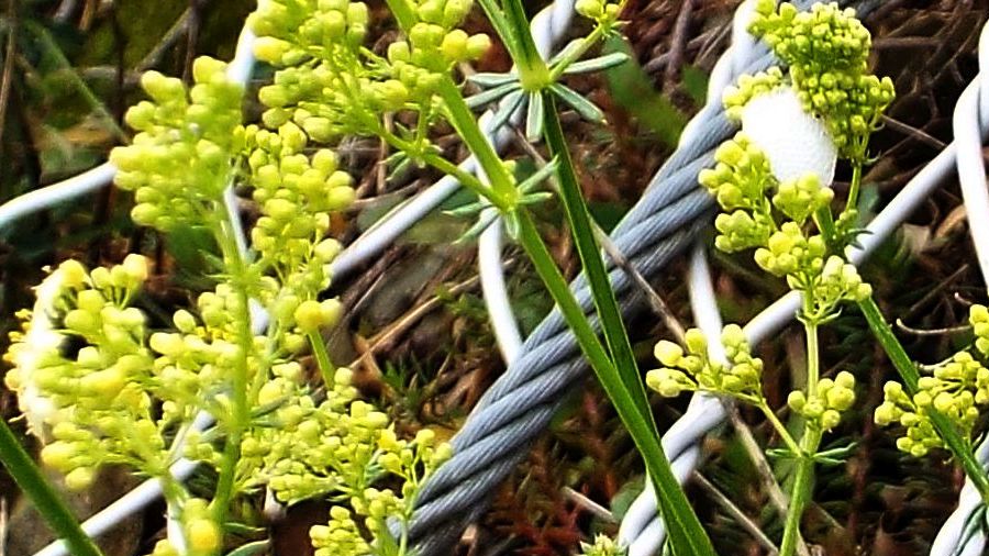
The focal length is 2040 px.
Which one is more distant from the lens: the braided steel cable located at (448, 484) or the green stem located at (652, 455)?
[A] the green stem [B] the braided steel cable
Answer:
[B] the braided steel cable
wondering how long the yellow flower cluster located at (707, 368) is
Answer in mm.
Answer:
15 mm
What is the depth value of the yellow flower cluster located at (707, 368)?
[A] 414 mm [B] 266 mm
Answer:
[B] 266 mm
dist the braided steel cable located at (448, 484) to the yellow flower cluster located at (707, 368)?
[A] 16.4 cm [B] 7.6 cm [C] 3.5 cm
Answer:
[B] 7.6 cm
